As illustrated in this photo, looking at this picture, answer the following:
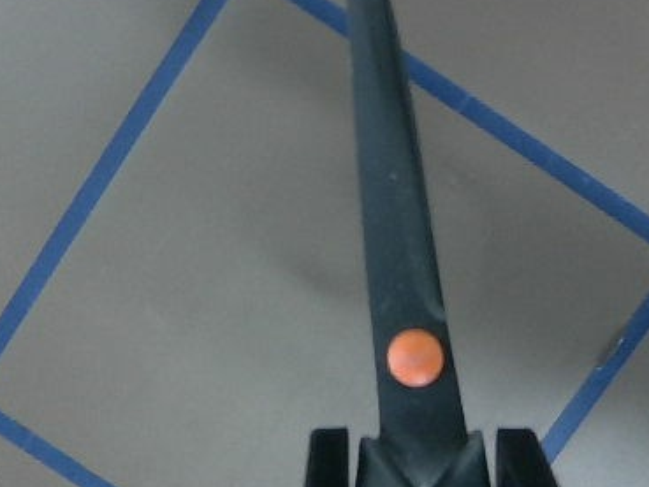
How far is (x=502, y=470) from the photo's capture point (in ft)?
0.498

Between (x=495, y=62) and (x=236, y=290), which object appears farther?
(x=236, y=290)

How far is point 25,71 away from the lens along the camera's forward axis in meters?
0.370

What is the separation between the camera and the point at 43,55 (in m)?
0.368

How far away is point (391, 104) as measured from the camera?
182 mm

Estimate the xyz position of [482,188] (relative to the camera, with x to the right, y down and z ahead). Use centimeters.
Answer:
(7.1, -2.4, 36.3)

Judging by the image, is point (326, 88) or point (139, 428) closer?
point (326, 88)

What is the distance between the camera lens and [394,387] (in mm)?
150

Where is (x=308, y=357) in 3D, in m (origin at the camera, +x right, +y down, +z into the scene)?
(-0.007, 0.053, 0.382)

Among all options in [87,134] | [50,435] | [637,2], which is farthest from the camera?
[50,435]

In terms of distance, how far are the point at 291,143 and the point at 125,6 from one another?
0.315 feet

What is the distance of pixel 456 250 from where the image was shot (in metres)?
0.368

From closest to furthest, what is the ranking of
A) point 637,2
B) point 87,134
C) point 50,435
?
point 637,2 → point 87,134 → point 50,435

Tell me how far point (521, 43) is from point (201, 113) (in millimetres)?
146

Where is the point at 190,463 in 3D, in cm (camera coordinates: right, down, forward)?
(-6.2, 10.3, 39.4)

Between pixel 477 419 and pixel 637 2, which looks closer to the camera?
pixel 637 2

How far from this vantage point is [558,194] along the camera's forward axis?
0.360 meters

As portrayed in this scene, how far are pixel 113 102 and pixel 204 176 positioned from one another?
0.174 ft

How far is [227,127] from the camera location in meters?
0.367

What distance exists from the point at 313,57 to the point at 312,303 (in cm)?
11.2

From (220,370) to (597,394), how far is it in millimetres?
174

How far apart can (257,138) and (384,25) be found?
175 mm

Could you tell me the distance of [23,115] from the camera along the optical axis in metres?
0.373
